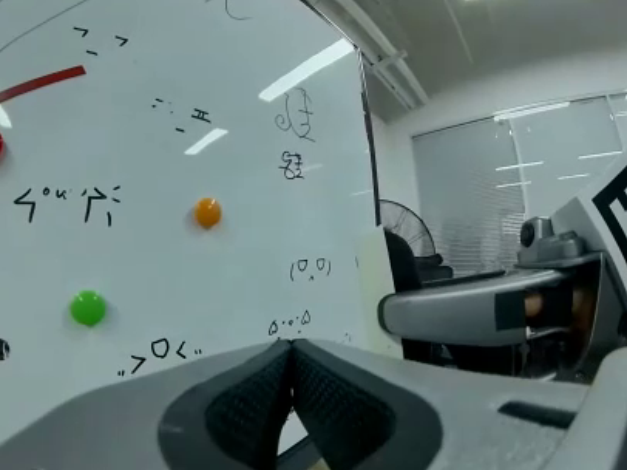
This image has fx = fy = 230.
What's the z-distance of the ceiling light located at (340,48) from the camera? Approximately 49.5 cm.
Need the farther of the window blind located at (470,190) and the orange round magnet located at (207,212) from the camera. The window blind.
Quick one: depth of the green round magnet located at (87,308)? Approximately 15.2 cm.
